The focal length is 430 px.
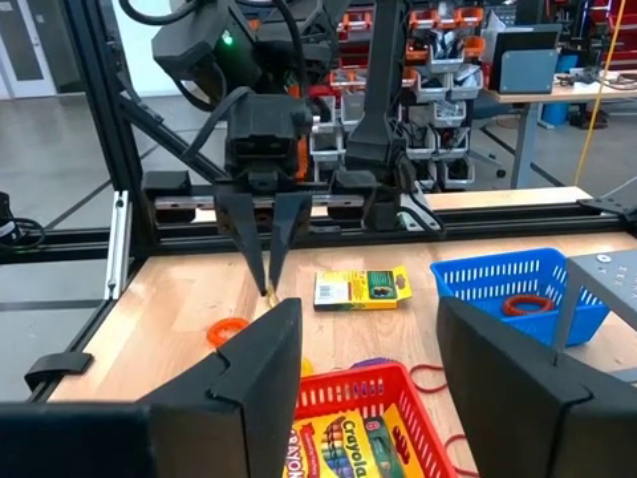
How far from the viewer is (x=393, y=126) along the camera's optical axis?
580mm

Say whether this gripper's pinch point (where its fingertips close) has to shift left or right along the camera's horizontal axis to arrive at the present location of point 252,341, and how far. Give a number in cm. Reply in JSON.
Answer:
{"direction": "left", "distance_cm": 2.5}

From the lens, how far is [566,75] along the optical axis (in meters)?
2.154

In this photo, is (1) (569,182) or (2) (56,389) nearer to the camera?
(2) (56,389)

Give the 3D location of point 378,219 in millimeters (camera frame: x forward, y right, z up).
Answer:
(633, 90, 28)

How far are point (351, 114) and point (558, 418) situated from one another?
216.9 centimetres

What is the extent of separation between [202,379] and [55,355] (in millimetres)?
481

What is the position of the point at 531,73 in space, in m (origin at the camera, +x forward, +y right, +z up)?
(1.909, 0.962, 0.746)

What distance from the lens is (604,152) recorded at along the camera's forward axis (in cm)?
321.5

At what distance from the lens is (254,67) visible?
35.4cm

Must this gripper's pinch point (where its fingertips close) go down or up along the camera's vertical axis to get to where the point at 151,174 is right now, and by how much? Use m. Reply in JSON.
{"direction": "up", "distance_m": 0.069}

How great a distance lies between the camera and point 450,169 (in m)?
2.258

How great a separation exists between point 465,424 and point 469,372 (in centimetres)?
1.2

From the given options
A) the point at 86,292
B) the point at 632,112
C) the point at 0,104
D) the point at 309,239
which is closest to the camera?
the point at 309,239

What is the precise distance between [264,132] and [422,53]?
1.920 m

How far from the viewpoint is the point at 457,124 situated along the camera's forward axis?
82.01 inches

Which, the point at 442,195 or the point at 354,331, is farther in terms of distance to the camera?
the point at 442,195

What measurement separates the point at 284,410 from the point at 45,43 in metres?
6.492

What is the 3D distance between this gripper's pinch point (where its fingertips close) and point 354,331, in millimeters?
373

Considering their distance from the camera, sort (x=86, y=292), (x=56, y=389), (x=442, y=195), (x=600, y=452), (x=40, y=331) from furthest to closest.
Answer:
1. (x=86, y=292)
2. (x=40, y=331)
3. (x=442, y=195)
4. (x=56, y=389)
5. (x=600, y=452)

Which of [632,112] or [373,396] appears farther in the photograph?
[632,112]

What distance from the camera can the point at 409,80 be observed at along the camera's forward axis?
205.7 centimetres

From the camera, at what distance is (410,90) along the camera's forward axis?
2078 millimetres

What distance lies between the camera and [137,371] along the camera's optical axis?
1.447ft

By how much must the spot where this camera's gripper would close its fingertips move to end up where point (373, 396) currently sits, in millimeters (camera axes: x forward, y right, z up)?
(240, 32, -109)

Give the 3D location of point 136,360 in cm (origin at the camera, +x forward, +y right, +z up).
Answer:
(45.5, -19.2, -12.8)
